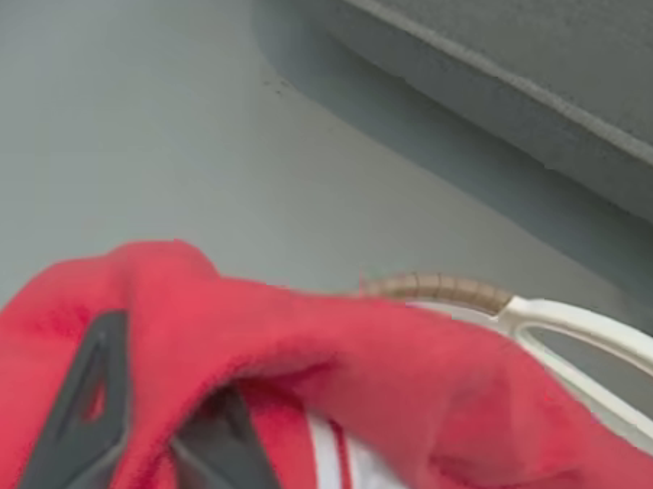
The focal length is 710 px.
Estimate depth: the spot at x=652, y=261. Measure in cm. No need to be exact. about 53 centimetres
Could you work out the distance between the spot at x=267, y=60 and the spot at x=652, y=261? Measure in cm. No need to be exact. about 31 centimetres
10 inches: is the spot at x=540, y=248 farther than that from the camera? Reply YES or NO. YES
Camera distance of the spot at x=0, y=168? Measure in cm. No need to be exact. about 51 centimetres
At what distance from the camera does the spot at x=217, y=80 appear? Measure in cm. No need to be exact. about 57 centimetres
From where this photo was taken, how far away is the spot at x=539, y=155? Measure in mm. about 489 millimetres
